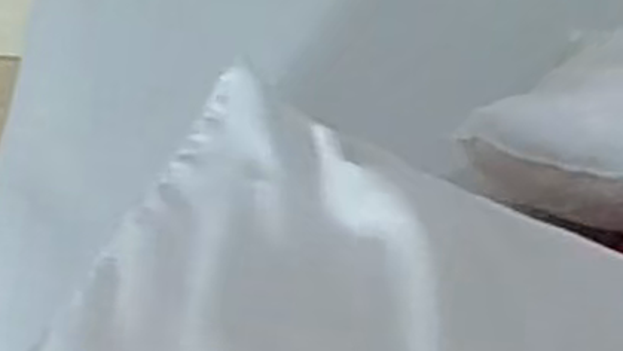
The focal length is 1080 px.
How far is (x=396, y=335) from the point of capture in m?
0.549

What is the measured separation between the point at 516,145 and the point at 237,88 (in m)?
0.214

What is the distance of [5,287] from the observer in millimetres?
811

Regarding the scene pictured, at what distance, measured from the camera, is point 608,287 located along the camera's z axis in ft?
2.130

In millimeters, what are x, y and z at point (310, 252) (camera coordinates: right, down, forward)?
(-1, 44, 619)

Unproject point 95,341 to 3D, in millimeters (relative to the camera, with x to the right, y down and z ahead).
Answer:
(-117, 90, 573)

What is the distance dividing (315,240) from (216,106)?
174mm

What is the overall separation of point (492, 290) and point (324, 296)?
9.8 cm

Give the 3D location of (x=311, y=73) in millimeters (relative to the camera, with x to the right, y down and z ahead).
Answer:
(-1, -113, 1223)

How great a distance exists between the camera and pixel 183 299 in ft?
1.937

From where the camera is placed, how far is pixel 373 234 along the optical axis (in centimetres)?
62.6

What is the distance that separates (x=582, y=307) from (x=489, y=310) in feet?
0.224

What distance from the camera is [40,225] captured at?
85.4 centimetres

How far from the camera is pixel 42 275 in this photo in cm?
81.9

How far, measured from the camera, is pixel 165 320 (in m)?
0.575

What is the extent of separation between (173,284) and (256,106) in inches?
7.21

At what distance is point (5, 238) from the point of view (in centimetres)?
84.9

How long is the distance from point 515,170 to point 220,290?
0.318m
